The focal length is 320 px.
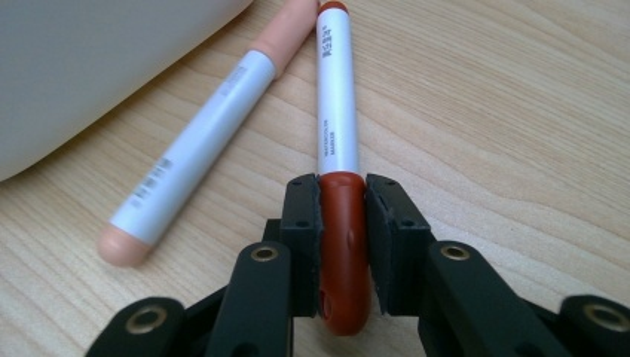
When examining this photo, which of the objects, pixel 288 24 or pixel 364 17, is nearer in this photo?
pixel 288 24

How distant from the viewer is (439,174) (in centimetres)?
12.3

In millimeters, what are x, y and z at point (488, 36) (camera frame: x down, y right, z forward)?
(-69, 85, 157)

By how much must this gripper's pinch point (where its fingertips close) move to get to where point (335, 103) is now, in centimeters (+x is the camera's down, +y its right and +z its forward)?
(-3.0, -0.2, -1.3)

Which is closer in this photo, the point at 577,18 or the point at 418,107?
the point at 418,107

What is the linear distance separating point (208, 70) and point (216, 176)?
0.172ft

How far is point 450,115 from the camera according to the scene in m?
0.14

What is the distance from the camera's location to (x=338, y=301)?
0.258ft

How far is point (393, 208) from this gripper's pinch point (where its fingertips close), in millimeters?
39

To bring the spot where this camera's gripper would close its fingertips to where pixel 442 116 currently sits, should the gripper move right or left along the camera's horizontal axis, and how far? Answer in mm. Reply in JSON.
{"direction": "right", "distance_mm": 45}

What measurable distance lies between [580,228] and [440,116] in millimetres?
64

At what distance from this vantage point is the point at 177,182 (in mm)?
104

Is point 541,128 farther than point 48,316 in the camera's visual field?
Yes

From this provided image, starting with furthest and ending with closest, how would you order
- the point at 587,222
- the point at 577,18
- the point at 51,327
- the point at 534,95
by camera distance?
the point at 577,18 > the point at 534,95 > the point at 587,222 > the point at 51,327

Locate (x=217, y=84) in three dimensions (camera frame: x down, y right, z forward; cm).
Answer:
(-4.0, -4.2, 13.9)

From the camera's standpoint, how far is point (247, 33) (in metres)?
0.15

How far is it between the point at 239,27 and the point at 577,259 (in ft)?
0.55

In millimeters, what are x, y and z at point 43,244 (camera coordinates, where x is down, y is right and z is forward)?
(22, -90, 107)

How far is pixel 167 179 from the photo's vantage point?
0.338 feet

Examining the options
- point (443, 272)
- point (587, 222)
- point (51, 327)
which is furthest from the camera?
point (587, 222)

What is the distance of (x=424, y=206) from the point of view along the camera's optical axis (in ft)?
0.39

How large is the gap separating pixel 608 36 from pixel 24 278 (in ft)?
0.87

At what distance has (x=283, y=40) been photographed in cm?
13.3

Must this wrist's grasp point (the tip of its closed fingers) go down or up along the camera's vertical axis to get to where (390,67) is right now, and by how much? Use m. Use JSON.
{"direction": "up", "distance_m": 0.057}

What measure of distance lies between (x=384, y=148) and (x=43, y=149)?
119mm

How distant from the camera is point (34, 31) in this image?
84 mm

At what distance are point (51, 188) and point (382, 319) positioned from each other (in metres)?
0.12
